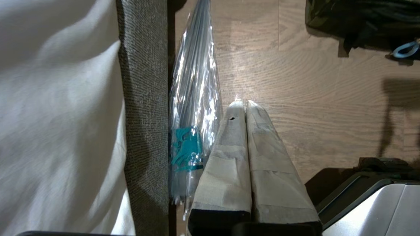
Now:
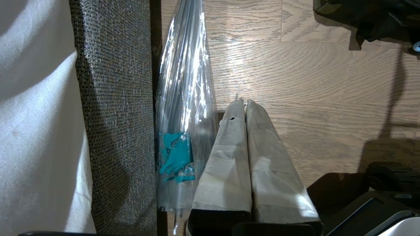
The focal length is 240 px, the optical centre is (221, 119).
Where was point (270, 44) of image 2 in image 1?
[269, 53]
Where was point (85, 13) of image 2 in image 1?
[126, 14]
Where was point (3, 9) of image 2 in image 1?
[85, 2]
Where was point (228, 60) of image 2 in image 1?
[232, 66]
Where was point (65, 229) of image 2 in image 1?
[110, 166]
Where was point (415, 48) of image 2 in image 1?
[394, 54]
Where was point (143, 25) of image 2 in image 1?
[162, 32]
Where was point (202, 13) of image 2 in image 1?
[210, 27]
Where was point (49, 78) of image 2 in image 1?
[105, 53]
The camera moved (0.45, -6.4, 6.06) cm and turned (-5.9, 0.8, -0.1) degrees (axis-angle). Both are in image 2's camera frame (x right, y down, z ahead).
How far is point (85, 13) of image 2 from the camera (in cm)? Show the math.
In image 1: (126, 14)
Lens distortion: small
With the camera's turn undone = (126, 14) rotated by (5.9, -0.8, 0.1) degrees = (117, -18)
Disparity in x = 117 - 85 = 32 px
Pixels from centre = 117 - 221 = -104 px
Depth = (focal length * move right - pixels from centre * move ahead) / disparity = (240 * 0.45 - (-104) * 6.06) / 32 = (108 - (-630.24)) / 32 = 738.24 / 32 = 23.1 cm
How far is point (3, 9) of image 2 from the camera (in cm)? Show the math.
In image 1: (85, 2)
Lens distortion: small
With the camera's turn undone = (85, 2) rotated by (5.9, -0.8, 0.1) degrees = (73, -32)
Disparity in x = 73 - 3 = 70 px
Pixels from centre = 73 - 221 = -148 px
Depth = (focal length * move right - pixels from centre * move ahead) / disparity = (240 * 0.45 - (-148) * 6.06) / 70 = (108 - (-896.88)) / 70 = 1004.88 / 70 = 14.4 cm
